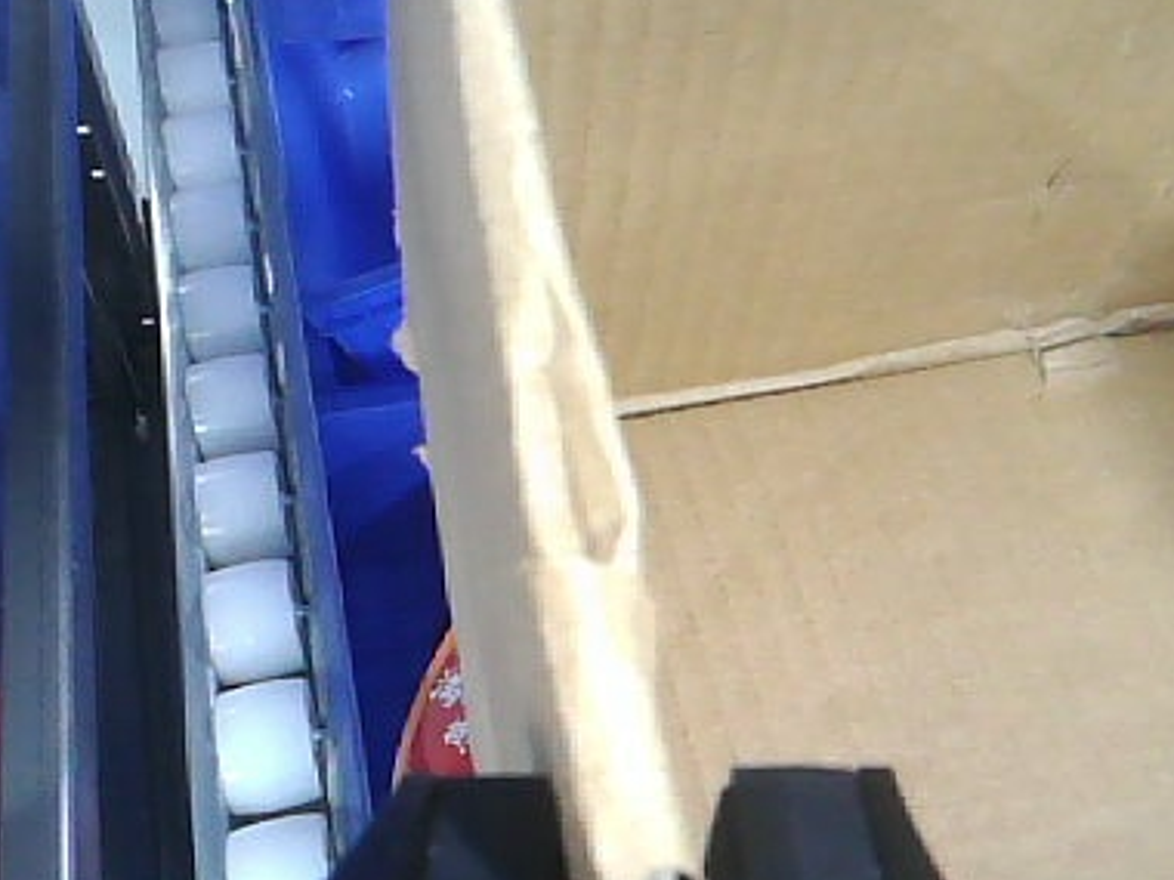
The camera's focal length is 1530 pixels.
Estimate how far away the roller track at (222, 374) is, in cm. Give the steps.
Real size ≈ 4.1 cm
Edges: (166, 379), (305, 368)
Size in the image = √((305 - 166)² + (379 - 368)²) = 139 px
Depth = focal length × real size / size in the image = 1530 × 4.1 / 139 = 45.1 cm
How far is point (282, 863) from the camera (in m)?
0.38
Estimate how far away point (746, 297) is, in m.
0.33
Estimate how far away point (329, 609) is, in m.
0.42
